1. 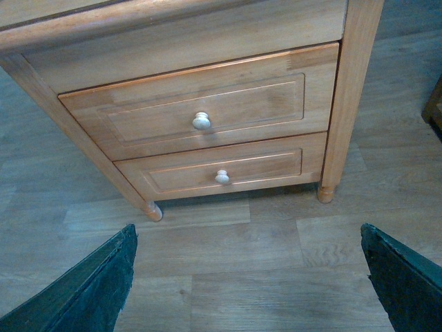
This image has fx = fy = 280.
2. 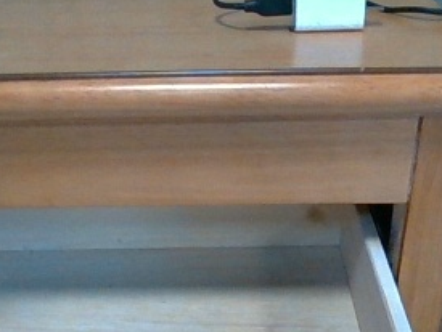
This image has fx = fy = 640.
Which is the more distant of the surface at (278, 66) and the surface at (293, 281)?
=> the surface at (293, 281)
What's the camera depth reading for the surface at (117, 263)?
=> 53.7 cm
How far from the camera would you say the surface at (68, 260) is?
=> 54.3 cm
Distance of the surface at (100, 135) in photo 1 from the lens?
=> 41.4 cm
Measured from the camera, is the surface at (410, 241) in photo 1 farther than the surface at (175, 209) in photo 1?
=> no
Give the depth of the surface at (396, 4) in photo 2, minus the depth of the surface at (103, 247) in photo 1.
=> 41.4 cm
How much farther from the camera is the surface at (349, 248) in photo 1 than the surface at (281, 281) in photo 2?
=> 10.3 cm
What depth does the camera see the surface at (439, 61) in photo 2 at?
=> 38.1 cm
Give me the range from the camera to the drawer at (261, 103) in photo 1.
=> 37.3 cm
